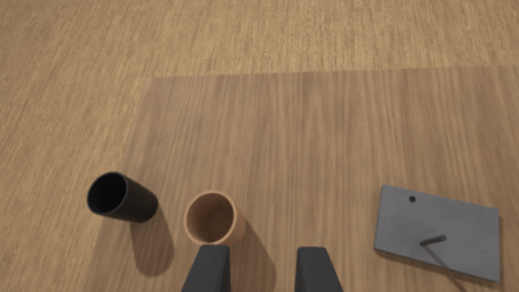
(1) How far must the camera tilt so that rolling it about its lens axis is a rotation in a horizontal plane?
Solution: 26 degrees
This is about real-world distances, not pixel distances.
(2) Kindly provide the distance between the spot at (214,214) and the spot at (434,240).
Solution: 225 mm
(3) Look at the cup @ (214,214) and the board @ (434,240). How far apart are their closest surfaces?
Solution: 138 mm
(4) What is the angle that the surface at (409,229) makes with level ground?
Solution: 0 degrees
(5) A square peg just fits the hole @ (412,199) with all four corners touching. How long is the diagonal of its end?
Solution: 7 mm
